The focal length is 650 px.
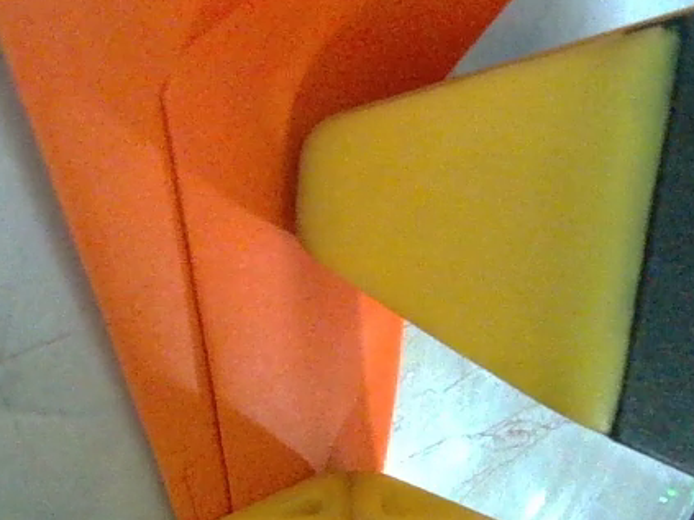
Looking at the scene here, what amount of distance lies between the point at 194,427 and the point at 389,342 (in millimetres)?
34

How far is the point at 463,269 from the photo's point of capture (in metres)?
0.061

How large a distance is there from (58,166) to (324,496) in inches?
2.00

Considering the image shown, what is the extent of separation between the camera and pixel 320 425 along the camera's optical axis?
0.290ft

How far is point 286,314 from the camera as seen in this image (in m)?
0.080

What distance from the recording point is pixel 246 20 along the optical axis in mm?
69

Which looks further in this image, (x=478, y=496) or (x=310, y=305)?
(x=478, y=496)

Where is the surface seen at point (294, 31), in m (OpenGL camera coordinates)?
(-0.006, 0.026, -0.073)

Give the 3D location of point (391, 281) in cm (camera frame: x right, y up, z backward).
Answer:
(0.5, -0.2, -6.7)

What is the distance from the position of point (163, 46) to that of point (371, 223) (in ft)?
0.089

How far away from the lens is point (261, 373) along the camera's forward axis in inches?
3.11

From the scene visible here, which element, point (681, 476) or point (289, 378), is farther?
point (681, 476)

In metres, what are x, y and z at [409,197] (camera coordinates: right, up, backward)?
(0.006, 0.006, -0.064)

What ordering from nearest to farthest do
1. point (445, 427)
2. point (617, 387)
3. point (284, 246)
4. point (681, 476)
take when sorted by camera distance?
point (617, 387), point (284, 246), point (445, 427), point (681, 476)

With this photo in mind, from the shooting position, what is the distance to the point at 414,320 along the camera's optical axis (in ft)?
0.216

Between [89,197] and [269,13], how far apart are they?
2.9 centimetres

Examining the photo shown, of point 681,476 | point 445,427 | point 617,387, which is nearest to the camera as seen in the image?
point 617,387

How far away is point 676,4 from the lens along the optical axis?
158 mm

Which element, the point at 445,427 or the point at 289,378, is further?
the point at 445,427

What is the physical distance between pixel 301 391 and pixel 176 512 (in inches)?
0.83

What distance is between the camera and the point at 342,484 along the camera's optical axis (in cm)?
8.4

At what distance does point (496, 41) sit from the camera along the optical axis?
0.338 ft

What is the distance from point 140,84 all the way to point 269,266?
0.026 m
